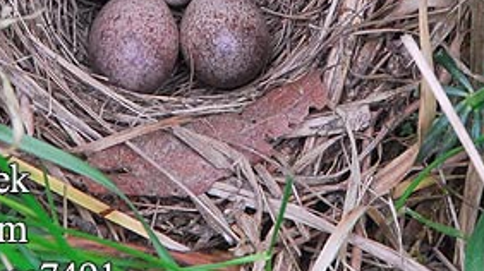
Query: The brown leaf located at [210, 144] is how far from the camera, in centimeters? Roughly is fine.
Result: 24 centimeters
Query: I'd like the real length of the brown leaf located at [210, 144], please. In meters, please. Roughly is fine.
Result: 0.04 meters
